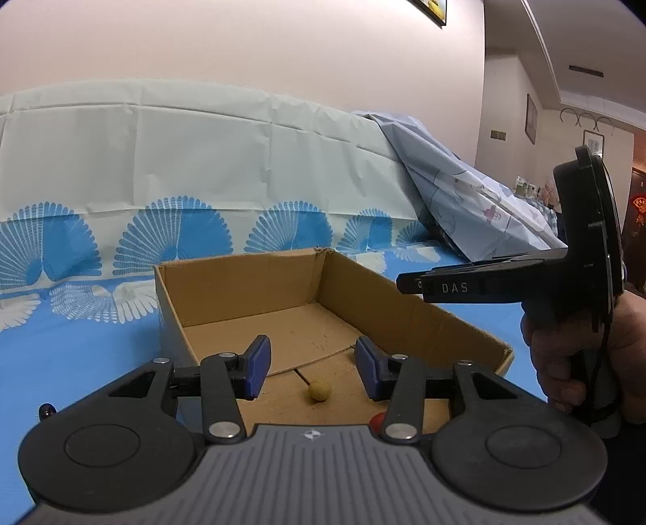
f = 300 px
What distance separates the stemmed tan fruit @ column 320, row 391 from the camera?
12.7in
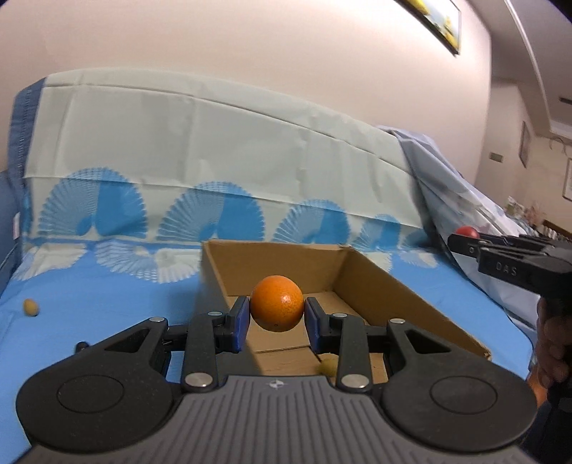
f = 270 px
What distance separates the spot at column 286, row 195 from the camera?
28.5in
